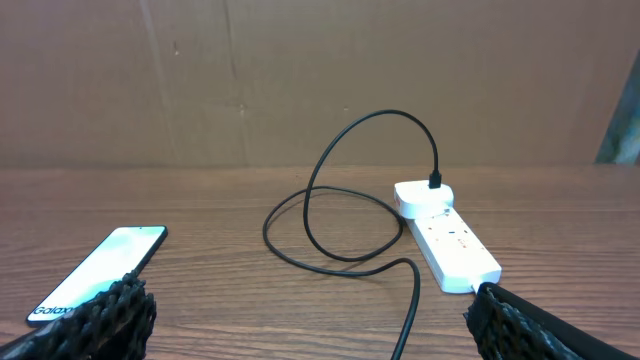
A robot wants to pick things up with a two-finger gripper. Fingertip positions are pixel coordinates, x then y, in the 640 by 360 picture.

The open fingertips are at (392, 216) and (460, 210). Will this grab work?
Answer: Yes

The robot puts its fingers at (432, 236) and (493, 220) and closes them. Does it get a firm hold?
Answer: No

